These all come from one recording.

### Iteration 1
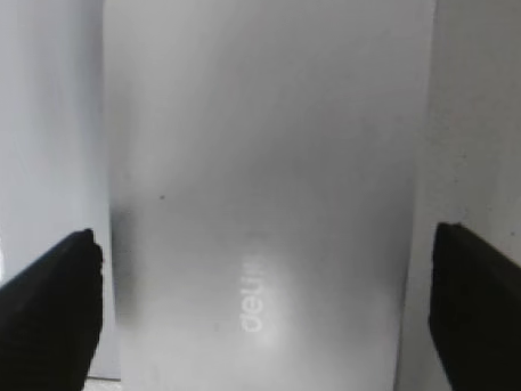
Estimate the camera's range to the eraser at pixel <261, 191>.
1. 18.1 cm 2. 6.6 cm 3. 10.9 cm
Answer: 3.
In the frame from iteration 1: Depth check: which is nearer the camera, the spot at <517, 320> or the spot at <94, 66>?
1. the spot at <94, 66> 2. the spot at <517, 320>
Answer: 2.
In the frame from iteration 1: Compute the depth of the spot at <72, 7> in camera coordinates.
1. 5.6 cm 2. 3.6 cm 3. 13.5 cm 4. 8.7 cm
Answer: 3.

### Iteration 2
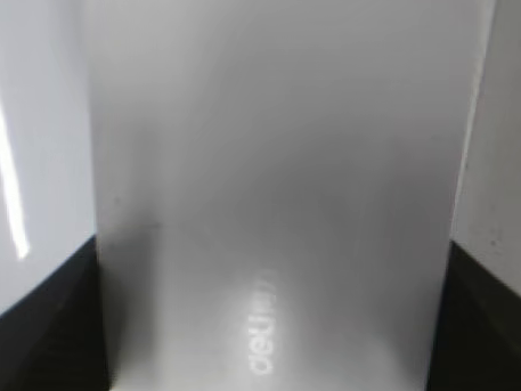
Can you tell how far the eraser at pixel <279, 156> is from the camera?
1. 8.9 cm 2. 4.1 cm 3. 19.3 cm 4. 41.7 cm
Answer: 1.
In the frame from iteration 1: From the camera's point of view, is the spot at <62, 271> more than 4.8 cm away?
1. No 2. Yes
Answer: 2.

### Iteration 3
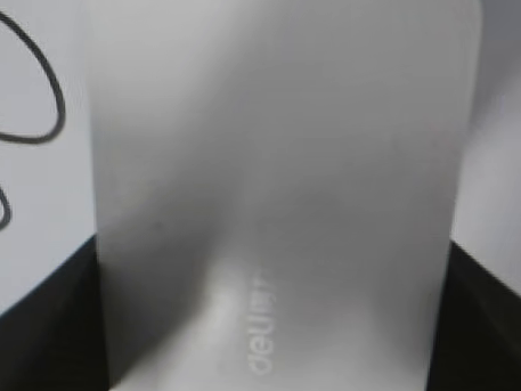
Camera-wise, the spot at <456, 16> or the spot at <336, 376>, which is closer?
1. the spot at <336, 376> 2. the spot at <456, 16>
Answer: 2.
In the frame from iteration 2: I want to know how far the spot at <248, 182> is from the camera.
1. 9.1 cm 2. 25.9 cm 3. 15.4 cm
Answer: 1.
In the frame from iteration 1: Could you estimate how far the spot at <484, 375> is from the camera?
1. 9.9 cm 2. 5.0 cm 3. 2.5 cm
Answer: 1.
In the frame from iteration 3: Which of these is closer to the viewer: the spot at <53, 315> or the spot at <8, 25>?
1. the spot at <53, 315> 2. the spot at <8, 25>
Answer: 1.
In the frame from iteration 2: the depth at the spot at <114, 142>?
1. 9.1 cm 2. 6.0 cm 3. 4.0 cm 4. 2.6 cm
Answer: 1.
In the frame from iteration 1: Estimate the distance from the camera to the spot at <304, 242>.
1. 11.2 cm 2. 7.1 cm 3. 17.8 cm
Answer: 1.
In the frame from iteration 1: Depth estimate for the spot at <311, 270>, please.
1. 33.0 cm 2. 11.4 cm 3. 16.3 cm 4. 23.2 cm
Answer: 2.
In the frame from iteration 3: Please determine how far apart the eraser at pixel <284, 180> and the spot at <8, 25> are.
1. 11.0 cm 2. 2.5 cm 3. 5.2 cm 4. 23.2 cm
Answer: 1.
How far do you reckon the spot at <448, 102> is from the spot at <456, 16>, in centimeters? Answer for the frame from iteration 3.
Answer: 1.3 cm
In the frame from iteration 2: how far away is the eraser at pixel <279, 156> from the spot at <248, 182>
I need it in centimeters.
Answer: 0.7 cm
